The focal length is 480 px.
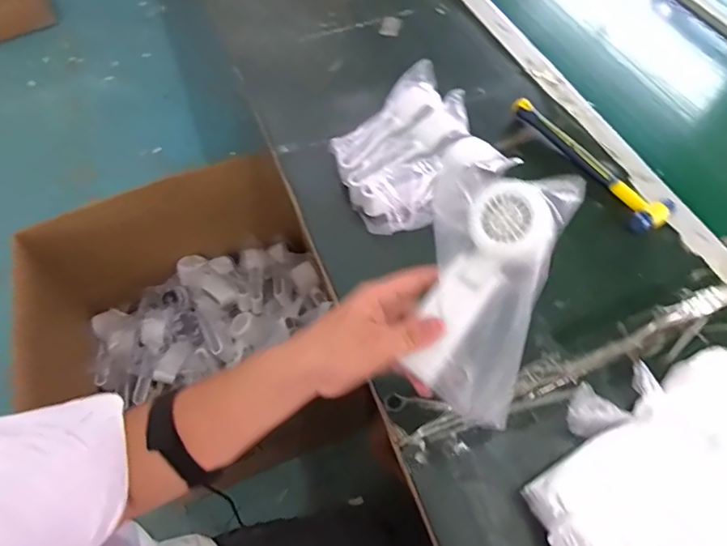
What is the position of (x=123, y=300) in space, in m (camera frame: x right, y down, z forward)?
(-0.508, 0.057, 1.016)

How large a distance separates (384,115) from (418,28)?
271mm

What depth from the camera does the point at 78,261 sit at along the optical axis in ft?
2.947

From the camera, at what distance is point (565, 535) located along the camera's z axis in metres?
0.382

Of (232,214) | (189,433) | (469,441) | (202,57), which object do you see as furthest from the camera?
(202,57)

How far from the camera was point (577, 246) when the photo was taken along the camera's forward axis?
0.565 m

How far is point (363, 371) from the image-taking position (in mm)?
383

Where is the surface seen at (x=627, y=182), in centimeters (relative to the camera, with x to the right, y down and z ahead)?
(32.9, -11.3, 59.9)

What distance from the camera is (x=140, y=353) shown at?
0.925m

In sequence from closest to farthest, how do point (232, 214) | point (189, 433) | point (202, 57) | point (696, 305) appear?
point (189, 433) → point (696, 305) → point (232, 214) → point (202, 57)

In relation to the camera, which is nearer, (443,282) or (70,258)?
(443,282)

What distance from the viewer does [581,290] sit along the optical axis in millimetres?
537

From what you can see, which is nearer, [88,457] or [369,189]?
[88,457]

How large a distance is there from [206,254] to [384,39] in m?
0.555

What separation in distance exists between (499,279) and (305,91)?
62.4 centimetres

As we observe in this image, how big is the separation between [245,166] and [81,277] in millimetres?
391

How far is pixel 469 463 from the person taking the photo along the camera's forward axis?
0.454 metres

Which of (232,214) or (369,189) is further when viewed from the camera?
(232,214)

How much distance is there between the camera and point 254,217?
986 mm

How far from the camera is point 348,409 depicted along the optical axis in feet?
3.457

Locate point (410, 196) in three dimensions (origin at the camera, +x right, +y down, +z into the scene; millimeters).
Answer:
(55, -89, 558)

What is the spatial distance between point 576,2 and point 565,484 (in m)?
2.114
